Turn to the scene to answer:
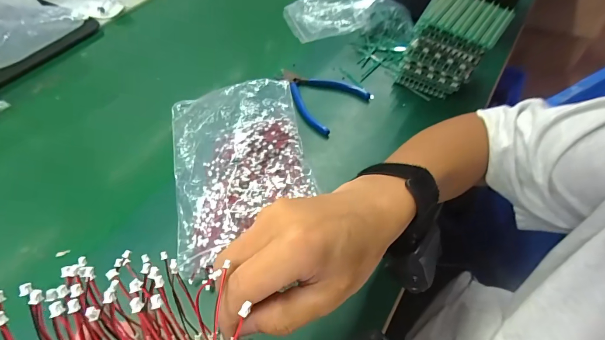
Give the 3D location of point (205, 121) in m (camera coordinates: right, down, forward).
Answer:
(-0.134, -0.066, 0.452)

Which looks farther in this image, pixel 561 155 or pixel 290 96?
pixel 290 96

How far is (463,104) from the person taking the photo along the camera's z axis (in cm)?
51.5

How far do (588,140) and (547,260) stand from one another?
12.3 centimetres

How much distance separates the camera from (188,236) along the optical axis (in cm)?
35.8

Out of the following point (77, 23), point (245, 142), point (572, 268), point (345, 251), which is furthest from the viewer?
point (77, 23)

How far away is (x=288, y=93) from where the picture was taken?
47.0 centimetres

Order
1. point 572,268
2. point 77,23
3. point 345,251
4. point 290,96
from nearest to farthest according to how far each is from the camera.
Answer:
point 345,251, point 572,268, point 290,96, point 77,23

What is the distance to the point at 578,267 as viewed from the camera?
0.864 feet

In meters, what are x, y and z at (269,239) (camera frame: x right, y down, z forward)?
(-0.018, 0.038, 0.179)

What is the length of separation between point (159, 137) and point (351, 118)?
1.870 feet

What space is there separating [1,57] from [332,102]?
0.49m

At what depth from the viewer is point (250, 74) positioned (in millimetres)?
1150

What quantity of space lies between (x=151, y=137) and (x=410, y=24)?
2.135 ft

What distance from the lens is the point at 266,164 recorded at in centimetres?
40.3

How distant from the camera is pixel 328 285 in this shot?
0.19 meters

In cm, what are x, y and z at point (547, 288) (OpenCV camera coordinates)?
(20.8, 10.0, 27.9)

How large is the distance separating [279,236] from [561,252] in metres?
0.28

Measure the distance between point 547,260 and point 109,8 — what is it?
814 millimetres

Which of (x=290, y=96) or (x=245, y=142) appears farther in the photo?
(x=290, y=96)

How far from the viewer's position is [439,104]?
503mm

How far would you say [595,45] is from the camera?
1.69 m

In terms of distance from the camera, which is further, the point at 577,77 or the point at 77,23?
the point at 577,77
